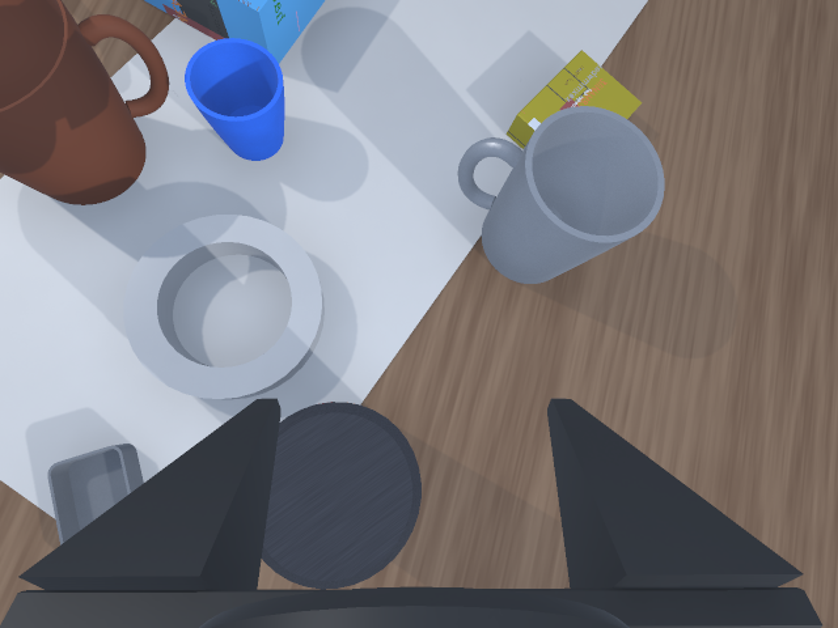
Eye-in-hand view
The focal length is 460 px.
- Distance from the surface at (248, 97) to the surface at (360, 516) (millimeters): 277
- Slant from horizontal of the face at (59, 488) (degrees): 89
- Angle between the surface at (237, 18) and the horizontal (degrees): 90
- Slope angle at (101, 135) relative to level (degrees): 85
